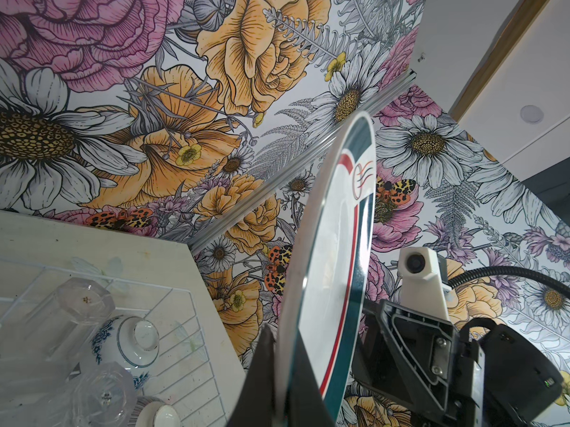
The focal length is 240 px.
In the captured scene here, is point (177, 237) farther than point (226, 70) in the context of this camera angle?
Yes

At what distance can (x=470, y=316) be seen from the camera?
26.08 inches

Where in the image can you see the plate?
[332,259]

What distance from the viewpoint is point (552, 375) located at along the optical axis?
0.22 metres

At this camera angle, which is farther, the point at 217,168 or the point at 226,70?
the point at 217,168

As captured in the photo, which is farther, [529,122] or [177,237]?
[529,122]

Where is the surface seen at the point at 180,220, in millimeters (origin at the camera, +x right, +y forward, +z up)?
(-321, 728, -20)

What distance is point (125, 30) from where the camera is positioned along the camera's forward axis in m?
0.30

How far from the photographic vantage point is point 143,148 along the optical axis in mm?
456

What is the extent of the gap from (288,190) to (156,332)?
1.880 ft

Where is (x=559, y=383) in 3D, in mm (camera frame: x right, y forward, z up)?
(236, 217, -137)

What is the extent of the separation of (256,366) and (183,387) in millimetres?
532

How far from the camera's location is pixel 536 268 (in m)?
0.65

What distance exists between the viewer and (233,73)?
44.6cm

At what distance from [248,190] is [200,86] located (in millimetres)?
417

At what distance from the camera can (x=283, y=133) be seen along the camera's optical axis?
0.68 m

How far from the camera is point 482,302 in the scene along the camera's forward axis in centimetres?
66.3

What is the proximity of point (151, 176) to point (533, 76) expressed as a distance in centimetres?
220.8
